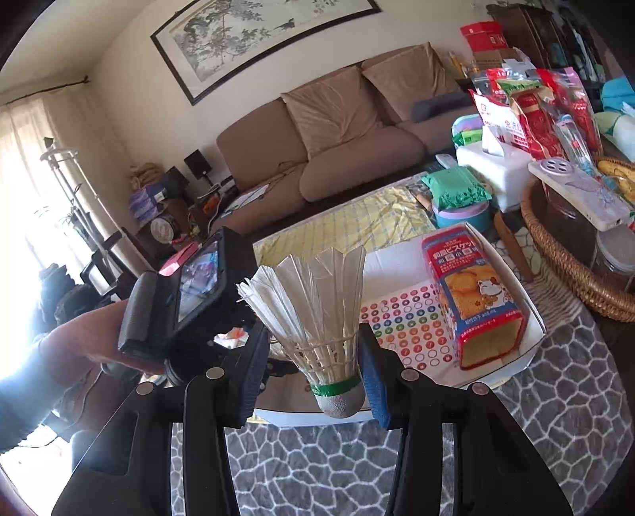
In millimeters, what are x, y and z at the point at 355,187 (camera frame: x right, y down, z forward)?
(205, -363, 1110)

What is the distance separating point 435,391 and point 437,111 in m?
1.377

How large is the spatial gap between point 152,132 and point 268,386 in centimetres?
239.9

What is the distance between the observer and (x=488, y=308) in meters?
0.174

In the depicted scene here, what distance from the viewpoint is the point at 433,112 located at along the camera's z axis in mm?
977

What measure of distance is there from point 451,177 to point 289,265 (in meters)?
0.402

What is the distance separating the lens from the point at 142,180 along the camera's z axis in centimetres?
170.5

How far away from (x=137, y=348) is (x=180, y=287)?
58 mm

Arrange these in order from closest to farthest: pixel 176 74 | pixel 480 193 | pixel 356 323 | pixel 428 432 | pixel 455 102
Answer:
pixel 428 432 → pixel 356 323 → pixel 480 193 → pixel 455 102 → pixel 176 74

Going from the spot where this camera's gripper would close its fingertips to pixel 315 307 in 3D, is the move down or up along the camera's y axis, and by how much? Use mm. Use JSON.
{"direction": "up", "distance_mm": 19}

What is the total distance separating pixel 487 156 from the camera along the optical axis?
0.330 metres

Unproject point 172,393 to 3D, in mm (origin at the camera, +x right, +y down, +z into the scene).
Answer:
(-47, 44, 64)

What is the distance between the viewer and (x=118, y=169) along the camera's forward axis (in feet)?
5.290

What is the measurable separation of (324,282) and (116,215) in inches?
88.73

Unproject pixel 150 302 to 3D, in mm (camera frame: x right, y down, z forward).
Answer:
(-131, 32, 165)

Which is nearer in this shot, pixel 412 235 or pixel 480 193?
pixel 480 193

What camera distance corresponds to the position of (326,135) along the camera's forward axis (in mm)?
1383

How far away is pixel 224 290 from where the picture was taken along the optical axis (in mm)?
134

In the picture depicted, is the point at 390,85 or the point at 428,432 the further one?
the point at 390,85

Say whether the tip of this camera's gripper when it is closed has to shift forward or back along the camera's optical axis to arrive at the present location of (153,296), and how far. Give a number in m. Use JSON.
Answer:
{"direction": "forward", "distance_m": 0.043}

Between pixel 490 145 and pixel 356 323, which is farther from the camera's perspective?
pixel 490 145

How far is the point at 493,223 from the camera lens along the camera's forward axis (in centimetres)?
33.8

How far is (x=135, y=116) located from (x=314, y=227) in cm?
229.2

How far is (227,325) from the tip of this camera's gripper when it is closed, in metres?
0.057

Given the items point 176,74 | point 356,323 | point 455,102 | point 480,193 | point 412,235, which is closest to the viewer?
point 356,323

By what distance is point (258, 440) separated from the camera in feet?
0.841

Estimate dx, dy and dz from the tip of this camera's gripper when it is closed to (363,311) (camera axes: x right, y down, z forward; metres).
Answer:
(0.075, 0.034, 0.222)
